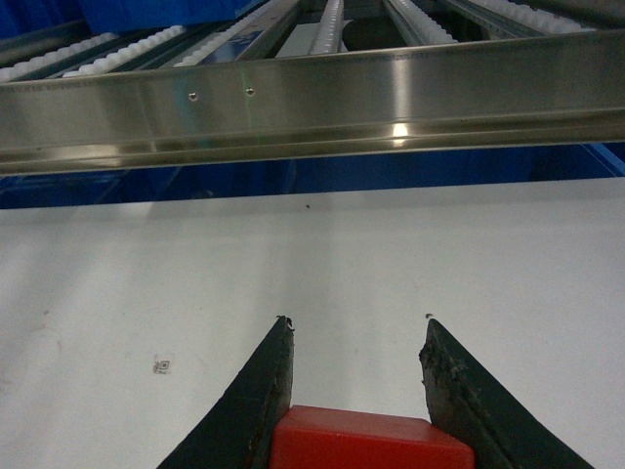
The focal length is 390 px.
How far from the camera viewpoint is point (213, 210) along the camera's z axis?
1.618 ft

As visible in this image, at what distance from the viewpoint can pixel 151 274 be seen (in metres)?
0.429

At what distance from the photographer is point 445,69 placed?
13.54 inches

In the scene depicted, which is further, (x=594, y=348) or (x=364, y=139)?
(x=364, y=139)

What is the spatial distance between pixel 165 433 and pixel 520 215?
1.356 ft

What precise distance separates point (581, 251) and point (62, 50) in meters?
0.847

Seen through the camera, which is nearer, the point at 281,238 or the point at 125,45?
the point at 281,238

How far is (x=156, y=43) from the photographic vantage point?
0.687m

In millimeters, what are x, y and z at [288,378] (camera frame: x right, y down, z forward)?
(-7, 31, 90)

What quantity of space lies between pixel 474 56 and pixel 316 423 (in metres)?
0.354

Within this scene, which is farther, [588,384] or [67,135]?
[67,135]

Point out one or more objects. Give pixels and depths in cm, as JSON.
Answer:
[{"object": "white tabletop", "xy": [146, 273], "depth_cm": 43.1}, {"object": "steel rail", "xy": [313, 103], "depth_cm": 37.2}, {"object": "magnetic block", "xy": [367, 440], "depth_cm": 6.8}]

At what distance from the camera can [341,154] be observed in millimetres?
406

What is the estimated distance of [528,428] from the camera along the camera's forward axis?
66 mm

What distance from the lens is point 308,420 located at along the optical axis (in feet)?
0.238

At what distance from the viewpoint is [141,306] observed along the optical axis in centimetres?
40.0

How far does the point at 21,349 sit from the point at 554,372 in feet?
1.580

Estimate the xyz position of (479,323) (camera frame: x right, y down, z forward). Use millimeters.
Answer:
(141, 72, 346)
